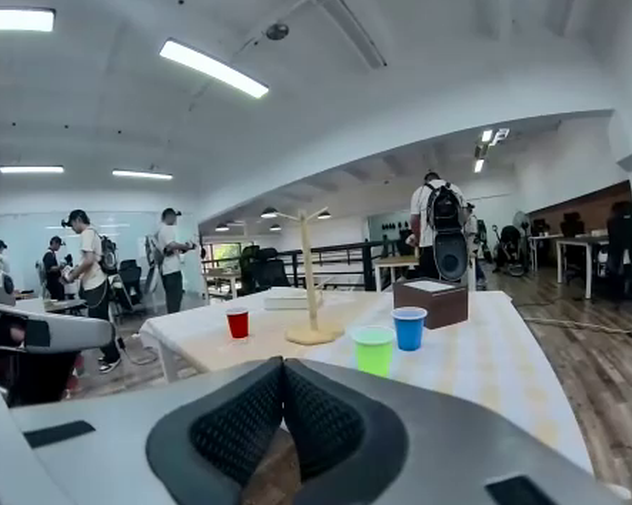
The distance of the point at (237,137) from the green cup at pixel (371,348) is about 5.37 meters.
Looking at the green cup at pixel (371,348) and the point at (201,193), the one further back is the point at (201,193).
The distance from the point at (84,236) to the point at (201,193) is 4.33 meters.
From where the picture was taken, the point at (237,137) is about 4.48 meters away.
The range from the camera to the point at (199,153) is 4.82 meters.
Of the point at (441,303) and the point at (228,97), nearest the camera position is the point at (441,303).
